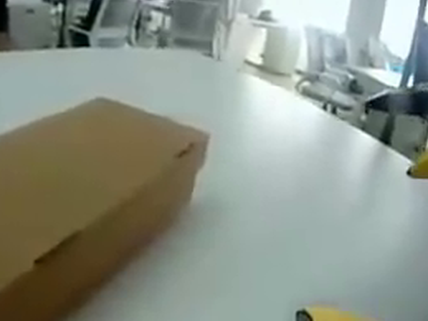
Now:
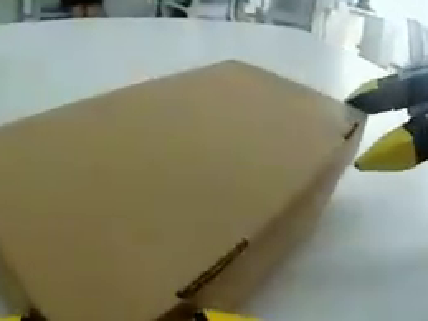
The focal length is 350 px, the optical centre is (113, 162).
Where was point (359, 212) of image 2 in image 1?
[214, 210]
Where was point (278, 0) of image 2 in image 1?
[177, 20]
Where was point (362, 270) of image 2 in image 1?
[212, 254]
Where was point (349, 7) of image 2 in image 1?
[250, 20]
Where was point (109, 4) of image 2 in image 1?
[14, 30]
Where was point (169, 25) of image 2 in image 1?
[68, 56]
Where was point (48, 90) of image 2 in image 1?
out of view
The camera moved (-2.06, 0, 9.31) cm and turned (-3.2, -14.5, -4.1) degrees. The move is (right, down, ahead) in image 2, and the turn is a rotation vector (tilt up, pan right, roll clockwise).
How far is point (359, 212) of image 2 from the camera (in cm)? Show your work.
In image 1: (214, 210)
Lens distortion: too large to triangulate
Estimated depth: about 27.4 cm
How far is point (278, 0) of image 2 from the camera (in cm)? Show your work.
In image 1: (177, 20)
Lens distortion: too large to triangulate
Estimated depth: about 248.5 cm
